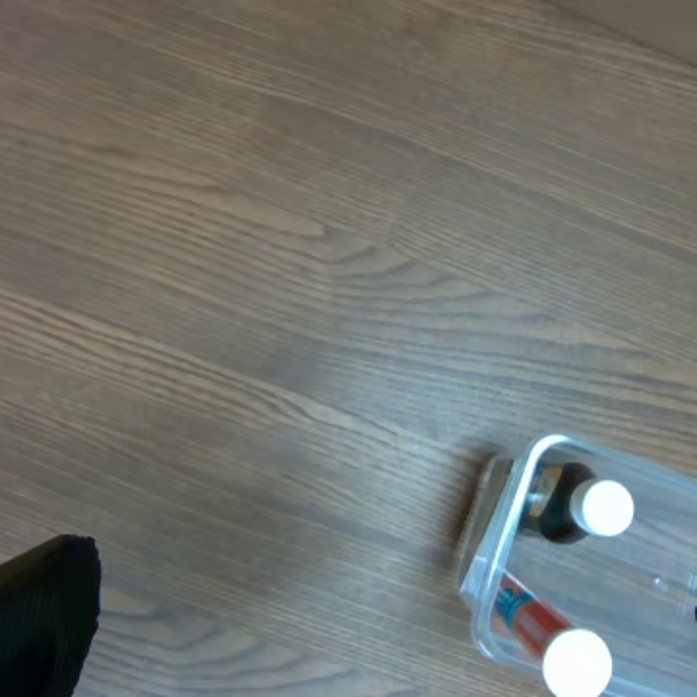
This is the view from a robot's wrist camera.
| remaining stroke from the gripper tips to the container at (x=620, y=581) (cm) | 26.7 |
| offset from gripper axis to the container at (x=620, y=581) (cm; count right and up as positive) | [16.3, -28.2] |
